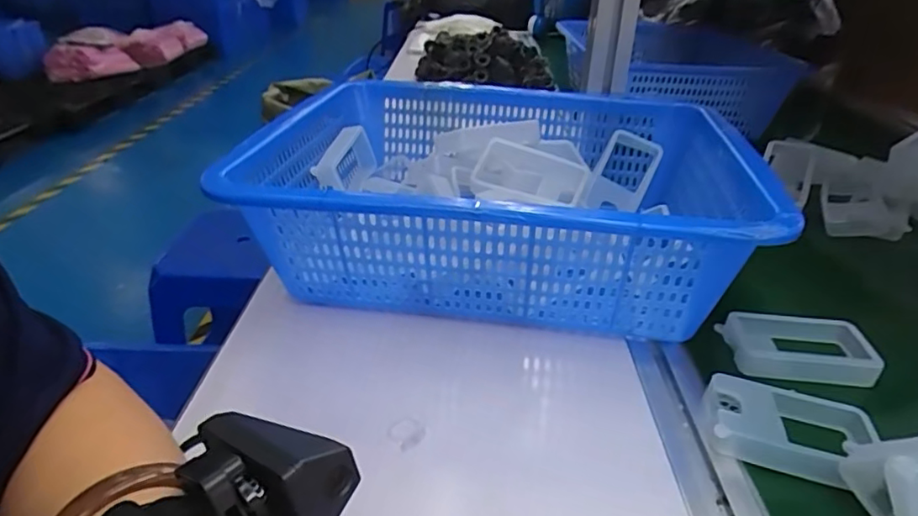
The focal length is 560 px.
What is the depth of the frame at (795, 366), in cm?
40.8
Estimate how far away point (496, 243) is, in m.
0.430
